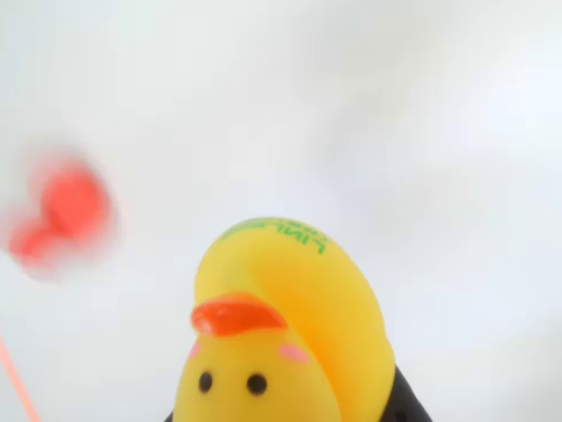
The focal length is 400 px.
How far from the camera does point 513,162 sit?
7.48 inches

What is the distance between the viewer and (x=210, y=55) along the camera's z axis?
0.242 m

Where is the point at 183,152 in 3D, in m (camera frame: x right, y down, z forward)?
(-0.060, -0.036, 0.248)

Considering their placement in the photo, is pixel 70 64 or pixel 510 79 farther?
pixel 70 64

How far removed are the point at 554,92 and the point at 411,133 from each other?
0.062 metres

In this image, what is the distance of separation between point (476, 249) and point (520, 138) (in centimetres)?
5.5

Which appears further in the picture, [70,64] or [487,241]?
[70,64]

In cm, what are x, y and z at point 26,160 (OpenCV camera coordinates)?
(-18.5, -3.7, 29.0)

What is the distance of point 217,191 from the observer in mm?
240

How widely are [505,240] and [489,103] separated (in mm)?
65

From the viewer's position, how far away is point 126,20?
26.2cm

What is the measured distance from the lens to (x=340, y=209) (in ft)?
0.706

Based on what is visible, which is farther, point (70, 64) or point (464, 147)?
point (70, 64)

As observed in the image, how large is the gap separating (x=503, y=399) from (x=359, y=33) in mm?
195

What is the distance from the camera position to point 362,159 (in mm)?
212

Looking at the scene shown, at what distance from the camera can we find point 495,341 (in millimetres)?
193

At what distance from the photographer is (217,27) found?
0.241 m

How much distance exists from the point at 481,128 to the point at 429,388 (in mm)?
131

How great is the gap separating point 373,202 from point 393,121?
0.042 metres

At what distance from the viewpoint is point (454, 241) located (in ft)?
0.649

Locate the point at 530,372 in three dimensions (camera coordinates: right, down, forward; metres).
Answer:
(0.116, 0.075, 0.188)
